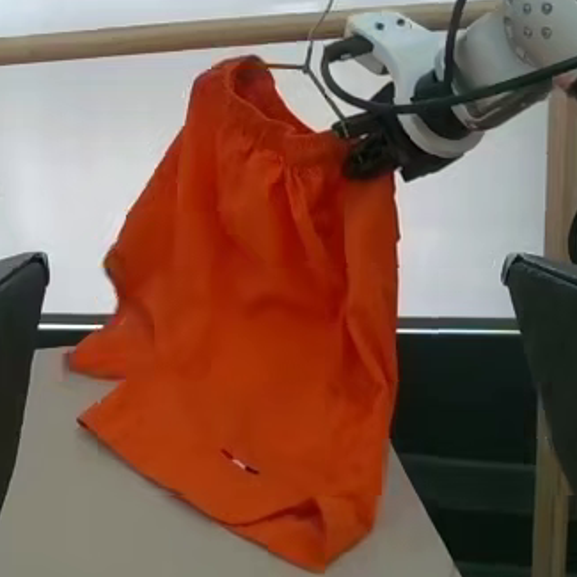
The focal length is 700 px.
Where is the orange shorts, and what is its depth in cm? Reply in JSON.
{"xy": [249, 345], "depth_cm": 58.5}
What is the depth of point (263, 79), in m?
0.587
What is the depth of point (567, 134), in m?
0.607
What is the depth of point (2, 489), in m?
0.085
